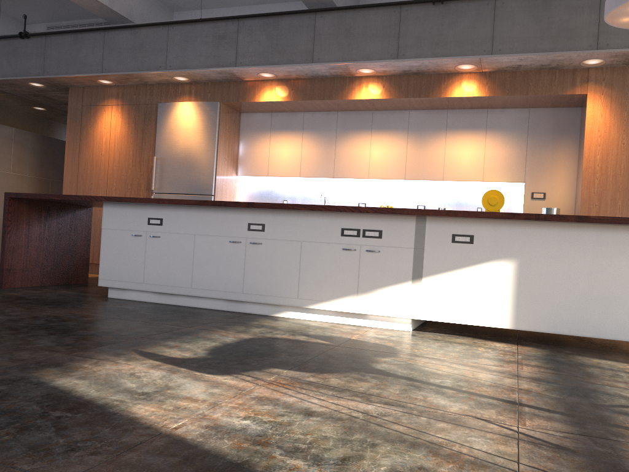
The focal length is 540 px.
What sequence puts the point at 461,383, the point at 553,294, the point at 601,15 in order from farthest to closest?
1. the point at 601,15
2. the point at 553,294
3. the point at 461,383

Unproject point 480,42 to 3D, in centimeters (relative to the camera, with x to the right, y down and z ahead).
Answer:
(150, -216, 571)

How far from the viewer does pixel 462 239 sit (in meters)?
4.15

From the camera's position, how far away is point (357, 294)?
4407 mm

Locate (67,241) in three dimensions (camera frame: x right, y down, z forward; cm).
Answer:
(-307, -8, 617)

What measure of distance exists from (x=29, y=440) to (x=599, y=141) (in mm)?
5817

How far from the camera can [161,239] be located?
16.4 ft

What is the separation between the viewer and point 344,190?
7493 millimetres

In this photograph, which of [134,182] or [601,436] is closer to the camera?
[601,436]

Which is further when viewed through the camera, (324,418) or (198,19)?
(198,19)

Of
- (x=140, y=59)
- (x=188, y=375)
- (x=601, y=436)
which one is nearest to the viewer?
(x=601, y=436)

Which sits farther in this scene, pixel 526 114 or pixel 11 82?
pixel 11 82

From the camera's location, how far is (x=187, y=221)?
491 centimetres

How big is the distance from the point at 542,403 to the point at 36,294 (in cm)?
461

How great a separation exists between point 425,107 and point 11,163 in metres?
6.40

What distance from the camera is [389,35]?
602cm

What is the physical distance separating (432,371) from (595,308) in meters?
1.62

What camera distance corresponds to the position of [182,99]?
742 cm

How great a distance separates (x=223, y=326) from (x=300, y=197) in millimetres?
3954

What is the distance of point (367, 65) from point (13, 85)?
5.54 meters

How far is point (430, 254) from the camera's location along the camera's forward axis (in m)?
4.22

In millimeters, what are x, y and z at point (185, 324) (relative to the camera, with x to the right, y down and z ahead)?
(-1102, 556, 3932)

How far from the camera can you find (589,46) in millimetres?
5375
